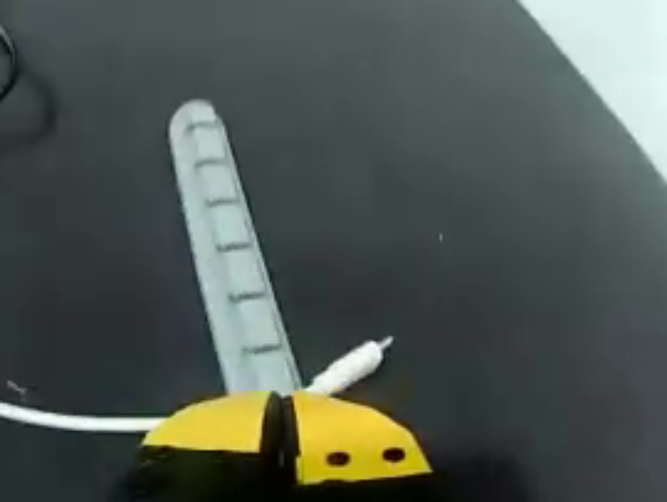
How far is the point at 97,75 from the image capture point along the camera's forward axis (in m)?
0.180

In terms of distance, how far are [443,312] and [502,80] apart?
0.183 meters

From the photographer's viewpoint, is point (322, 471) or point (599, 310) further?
point (599, 310)

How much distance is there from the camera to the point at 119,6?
0.207 m

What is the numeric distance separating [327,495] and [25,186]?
0.434 ft

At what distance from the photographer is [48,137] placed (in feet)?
0.518

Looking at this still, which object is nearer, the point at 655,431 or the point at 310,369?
the point at 310,369

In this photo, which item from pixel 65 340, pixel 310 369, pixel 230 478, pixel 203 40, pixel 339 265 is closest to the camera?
pixel 230 478

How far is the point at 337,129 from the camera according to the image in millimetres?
215

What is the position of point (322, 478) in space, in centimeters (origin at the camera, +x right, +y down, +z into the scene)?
(-0.1, 3.8, 8.2)

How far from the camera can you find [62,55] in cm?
17.9

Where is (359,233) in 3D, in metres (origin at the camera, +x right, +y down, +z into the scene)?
(0.009, -0.006, 0.189)

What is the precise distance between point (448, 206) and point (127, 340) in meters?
0.138

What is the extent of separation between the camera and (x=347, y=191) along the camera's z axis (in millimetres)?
198

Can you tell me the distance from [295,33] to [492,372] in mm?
183

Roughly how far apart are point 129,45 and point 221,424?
0.169 m

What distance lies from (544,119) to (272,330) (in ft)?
0.758

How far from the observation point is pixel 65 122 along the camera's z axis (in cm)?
16.4

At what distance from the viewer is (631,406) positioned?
193 millimetres

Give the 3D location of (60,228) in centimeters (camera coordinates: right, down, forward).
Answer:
(-8.3, -0.4, 14.4)

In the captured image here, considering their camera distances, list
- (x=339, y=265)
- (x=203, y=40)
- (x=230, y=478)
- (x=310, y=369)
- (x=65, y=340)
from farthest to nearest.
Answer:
(x=203, y=40) > (x=339, y=265) > (x=310, y=369) > (x=65, y=340) > (x=230, y=478)

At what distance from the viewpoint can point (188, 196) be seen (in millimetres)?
162
